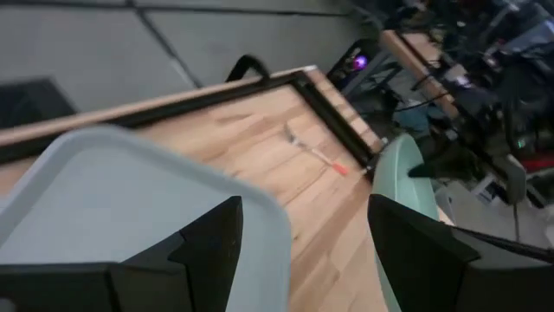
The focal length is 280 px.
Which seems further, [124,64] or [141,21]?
[141,21]

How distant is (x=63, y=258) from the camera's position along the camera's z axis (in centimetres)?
30.9

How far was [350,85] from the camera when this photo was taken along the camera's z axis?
2.378 metres

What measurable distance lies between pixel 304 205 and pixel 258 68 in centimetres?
34.2

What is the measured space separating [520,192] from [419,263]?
34.2 cm

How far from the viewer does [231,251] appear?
0.291ft

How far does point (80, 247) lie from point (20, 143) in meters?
0.147

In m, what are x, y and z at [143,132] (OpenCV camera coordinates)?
(-0.220, -0.043, 0.450)

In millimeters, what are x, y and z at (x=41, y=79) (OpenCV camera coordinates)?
(-597, -199, 695)

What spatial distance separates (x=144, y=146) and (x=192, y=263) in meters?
0.401

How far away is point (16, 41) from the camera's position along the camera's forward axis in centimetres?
135.5

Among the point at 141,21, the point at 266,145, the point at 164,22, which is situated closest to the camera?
the point at 266,145

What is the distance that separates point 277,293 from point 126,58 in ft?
5.721

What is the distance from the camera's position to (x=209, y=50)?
7.140 ft

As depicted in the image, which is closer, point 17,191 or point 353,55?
point 17,191

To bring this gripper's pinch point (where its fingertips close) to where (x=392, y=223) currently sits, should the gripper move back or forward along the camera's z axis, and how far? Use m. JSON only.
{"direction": "back", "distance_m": 0.023}

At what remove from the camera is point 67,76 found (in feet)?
4.561

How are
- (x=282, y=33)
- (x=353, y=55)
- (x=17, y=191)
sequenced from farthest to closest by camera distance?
(x=282, y=33) → (x=353, y=55) → (x=17, y=191)

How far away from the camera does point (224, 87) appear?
1.974ft

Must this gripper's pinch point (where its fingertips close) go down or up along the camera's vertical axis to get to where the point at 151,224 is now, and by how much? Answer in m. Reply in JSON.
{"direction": "down", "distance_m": 0.070}

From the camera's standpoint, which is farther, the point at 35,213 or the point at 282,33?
the point at 282,33

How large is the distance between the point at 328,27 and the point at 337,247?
414.2cm

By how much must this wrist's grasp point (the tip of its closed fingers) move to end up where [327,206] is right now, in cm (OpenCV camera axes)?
(9.0, 8.1, 47.8)

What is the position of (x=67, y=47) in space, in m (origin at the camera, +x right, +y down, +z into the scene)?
(-1.139, -0.601, 1.492)

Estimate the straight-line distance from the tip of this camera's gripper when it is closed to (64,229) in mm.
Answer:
343

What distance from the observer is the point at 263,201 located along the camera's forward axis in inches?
19.20

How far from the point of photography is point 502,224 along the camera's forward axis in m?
3.186
